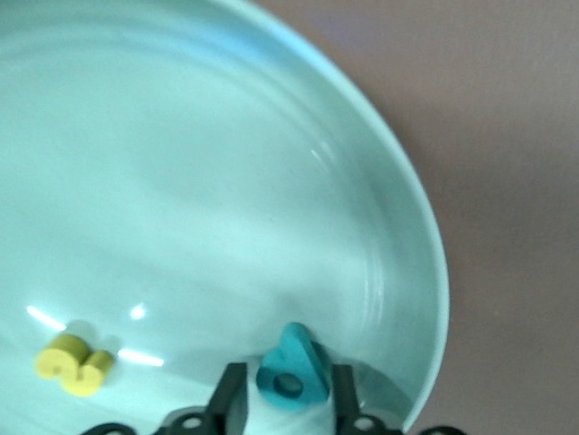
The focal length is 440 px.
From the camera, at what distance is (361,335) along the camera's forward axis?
15.0 centimetres

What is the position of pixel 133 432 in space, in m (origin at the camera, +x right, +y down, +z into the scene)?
(-0.041, 0.057, 0.116)

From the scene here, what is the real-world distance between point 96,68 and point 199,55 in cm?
3.0

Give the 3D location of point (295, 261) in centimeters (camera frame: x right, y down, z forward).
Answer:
(0.2, 1.5, 14.4)

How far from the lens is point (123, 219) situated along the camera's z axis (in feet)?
0.478

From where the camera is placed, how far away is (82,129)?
13.4 centimetres

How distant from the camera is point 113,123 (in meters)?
0.132

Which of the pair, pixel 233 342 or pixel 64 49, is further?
pixel 233 342

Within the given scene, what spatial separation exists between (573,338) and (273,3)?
0.505 ft

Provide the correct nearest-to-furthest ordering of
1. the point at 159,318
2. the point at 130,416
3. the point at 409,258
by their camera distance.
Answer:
the point at 409,258 → the point at 159,318 → the point at 130,416

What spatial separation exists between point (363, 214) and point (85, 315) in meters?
0.108

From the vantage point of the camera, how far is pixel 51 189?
0.469 ft

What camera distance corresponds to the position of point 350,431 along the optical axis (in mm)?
112

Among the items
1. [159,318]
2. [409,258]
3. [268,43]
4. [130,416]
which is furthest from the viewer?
[130,416]

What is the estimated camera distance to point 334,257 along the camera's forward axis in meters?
0.141

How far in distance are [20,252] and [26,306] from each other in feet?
0.075

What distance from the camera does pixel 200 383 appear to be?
0.561 ft

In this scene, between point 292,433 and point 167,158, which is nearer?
point 167,158

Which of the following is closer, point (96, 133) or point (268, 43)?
point (268, 43)

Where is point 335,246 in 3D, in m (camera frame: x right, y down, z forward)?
(0.015, 0.009, 0.139)

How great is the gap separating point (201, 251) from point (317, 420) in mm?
79

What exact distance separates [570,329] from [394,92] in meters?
0.110

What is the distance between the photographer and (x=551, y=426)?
171 millimetres
